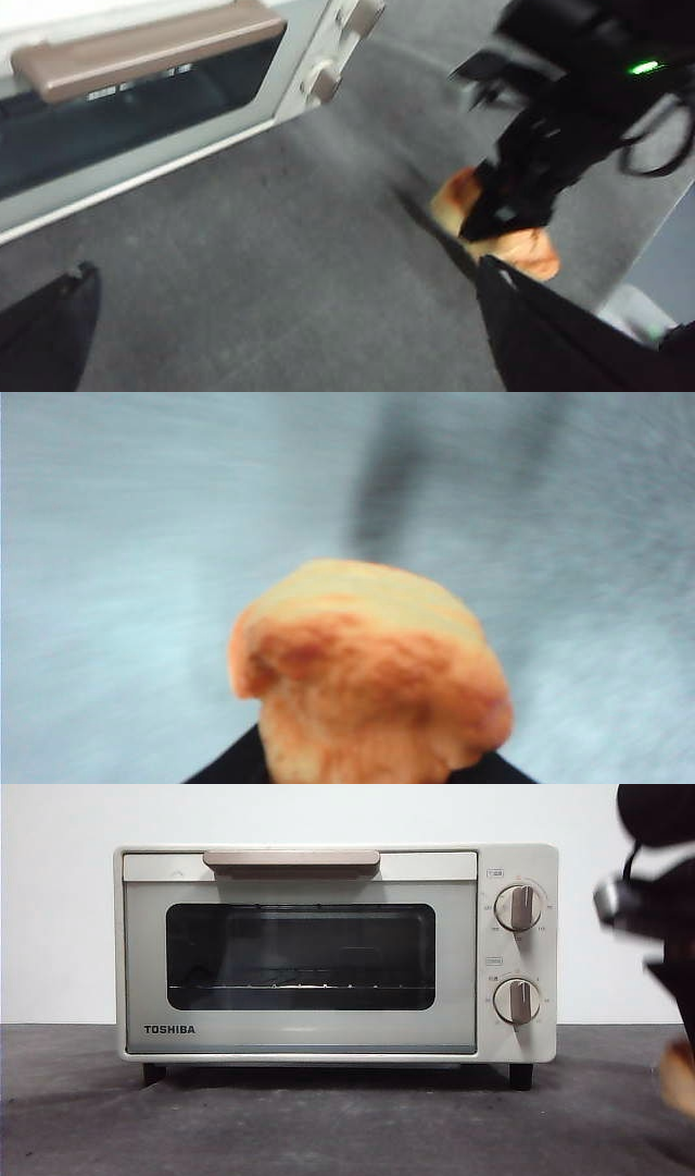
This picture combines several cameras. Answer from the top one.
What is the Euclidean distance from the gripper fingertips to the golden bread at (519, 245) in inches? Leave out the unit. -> 14.9
